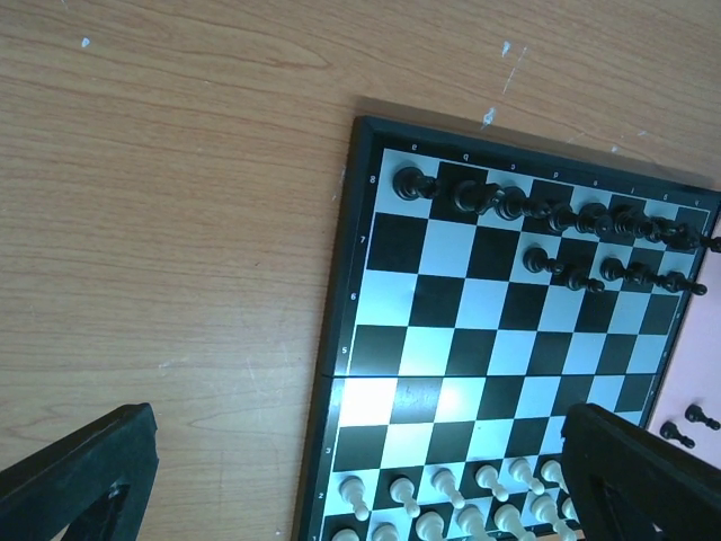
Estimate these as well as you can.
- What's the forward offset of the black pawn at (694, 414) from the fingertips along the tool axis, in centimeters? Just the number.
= 22.6
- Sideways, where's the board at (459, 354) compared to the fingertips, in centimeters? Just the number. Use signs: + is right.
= 6.2
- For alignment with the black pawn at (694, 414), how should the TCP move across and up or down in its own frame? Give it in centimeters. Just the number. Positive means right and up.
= (29.5, -20.2)
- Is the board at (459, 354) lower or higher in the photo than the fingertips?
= Higher
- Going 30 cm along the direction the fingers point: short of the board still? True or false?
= False
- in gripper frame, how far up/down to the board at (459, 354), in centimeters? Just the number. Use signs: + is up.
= -9.0
